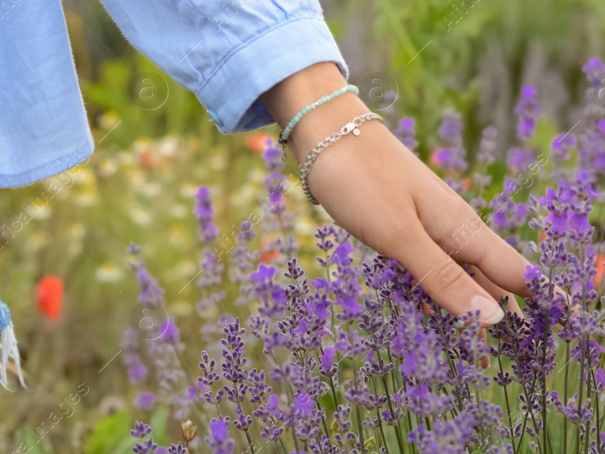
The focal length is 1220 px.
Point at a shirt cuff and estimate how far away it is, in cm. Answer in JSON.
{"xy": [264, 70], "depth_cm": 73.9}
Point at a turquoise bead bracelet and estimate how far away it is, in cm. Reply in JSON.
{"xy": [309, 109], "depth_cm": 73.5}
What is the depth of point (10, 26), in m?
0.821
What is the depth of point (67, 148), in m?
0.846
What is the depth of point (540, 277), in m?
0.735
